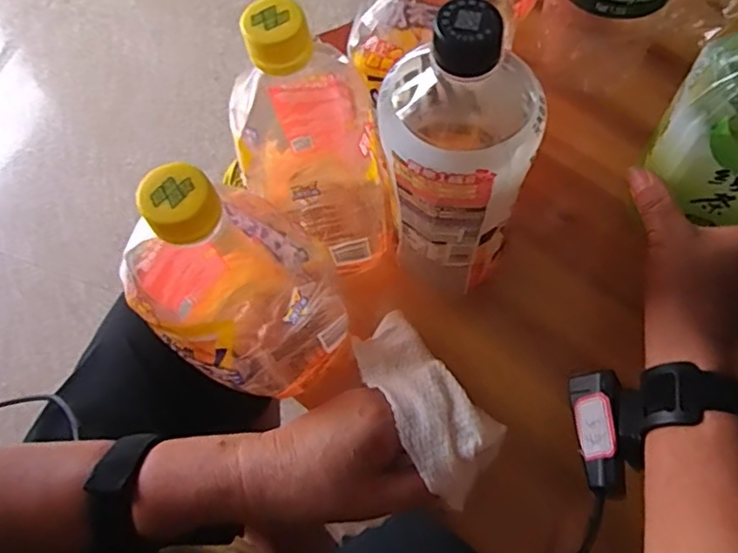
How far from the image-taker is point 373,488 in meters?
0.326

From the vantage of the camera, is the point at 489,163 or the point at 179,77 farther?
the point at 179,77

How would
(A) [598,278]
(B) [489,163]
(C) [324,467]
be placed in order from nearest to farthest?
(B) [489,163] < (C) [324,467] < (A) [598,278]

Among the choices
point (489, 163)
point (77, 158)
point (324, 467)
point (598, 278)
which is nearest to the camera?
point (489, 163)

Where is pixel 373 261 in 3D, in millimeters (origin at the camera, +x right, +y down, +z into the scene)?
(4, -10, 424)

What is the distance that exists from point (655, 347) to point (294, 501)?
0.213m

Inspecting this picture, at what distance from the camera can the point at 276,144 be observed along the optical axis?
0.437 metres

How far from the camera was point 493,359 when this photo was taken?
439 millimetres

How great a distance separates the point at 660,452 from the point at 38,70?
137.7 cm

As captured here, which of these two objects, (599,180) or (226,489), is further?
(599,180)

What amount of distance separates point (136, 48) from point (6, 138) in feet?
0.989

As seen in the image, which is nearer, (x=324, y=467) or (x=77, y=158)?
(x=324, y=467)

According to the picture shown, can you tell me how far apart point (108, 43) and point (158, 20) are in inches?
4.30

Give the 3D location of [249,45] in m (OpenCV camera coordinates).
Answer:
(-0.054, -0.105, 0.282)

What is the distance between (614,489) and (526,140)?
0.211m

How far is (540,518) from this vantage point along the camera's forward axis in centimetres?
38.4

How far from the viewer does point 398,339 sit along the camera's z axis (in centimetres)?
39.6

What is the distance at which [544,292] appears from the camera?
43.6cm

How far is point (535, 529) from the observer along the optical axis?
1.246 ft

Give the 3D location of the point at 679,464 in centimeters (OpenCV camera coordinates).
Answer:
(14.9, 9.1, 28.0)

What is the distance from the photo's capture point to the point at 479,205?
30.9cm

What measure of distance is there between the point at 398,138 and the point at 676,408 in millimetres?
193

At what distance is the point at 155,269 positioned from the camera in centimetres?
35.4
